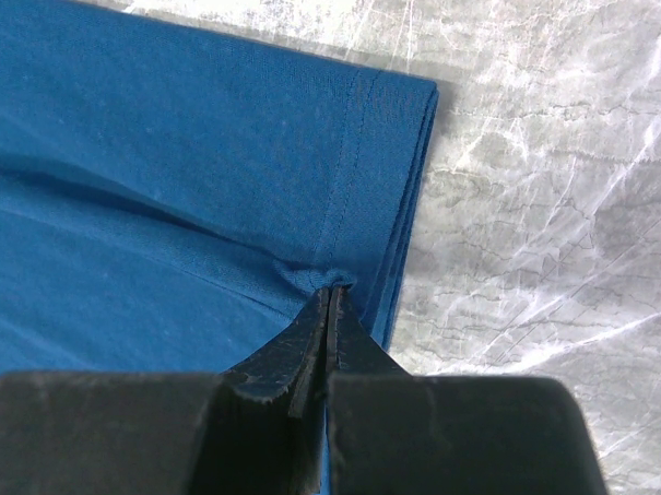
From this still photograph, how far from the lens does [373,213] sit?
0.524 feet

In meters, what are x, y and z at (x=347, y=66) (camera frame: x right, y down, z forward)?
(0.006, -0.062, 0.147)

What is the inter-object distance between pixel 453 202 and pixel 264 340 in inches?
4.28

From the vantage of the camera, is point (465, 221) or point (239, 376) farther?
point (465, 221)

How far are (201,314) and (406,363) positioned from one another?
0.338ft

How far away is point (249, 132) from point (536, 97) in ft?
0.334

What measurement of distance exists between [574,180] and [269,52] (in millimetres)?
115

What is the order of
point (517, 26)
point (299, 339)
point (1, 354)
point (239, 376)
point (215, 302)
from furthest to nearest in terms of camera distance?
point (1, 354), point (215, 302), point (517, 26), point (299, 339), point (239, 376)

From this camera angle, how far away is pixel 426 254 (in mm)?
173

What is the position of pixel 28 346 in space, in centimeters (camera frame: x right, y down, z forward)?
(-18.7, 6.2, 27.0)

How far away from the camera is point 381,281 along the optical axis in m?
0.168

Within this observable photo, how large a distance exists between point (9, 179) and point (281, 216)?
0.459 ft

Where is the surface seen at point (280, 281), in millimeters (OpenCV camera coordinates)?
(-21, 14, 185)

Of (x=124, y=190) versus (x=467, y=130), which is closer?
(x=467, y=130)

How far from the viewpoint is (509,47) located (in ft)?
0.434

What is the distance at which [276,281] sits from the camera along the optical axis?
0.605 ft

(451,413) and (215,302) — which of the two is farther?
(215,302)

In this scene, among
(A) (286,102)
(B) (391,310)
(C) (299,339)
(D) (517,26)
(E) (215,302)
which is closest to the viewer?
(C) (299,339)

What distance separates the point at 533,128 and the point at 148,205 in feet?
0.525

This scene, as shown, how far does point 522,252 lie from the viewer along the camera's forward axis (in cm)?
16.1

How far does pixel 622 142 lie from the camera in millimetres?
135

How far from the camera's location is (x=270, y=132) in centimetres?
16.1

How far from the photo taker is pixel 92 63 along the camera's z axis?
172 mm
